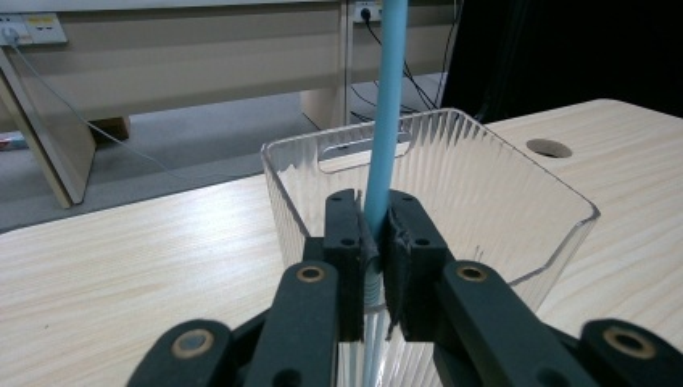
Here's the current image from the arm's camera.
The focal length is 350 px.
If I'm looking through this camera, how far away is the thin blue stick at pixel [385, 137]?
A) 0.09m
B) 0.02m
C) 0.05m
A) 0.09m
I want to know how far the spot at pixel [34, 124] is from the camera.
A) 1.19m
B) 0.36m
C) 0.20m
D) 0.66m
A) 1.19m
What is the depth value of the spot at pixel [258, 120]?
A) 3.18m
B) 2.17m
B) 2.17m
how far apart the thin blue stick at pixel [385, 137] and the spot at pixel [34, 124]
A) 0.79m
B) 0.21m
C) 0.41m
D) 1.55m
D) 1.55m
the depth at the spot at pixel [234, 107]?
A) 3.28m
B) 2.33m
B) 2.33m
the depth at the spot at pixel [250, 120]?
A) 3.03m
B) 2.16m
B) 2.16m
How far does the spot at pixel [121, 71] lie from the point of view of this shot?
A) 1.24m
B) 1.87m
A) 1.24m
